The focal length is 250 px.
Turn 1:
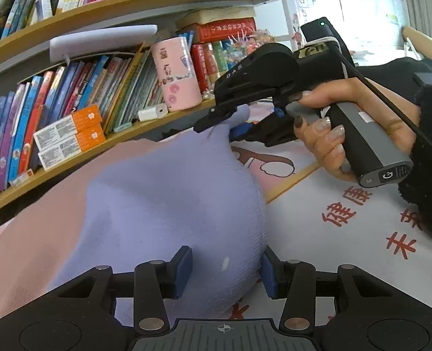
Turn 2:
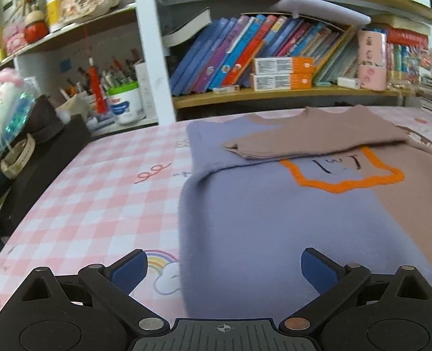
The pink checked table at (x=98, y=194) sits 314 mm from the camera.
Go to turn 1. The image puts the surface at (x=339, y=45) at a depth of 175 mm.
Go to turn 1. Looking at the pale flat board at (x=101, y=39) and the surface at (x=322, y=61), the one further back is the pale flat board at (x=101, y=39).
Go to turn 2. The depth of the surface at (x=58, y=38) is 516 mm.
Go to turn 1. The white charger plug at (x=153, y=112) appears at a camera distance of 515 mm.
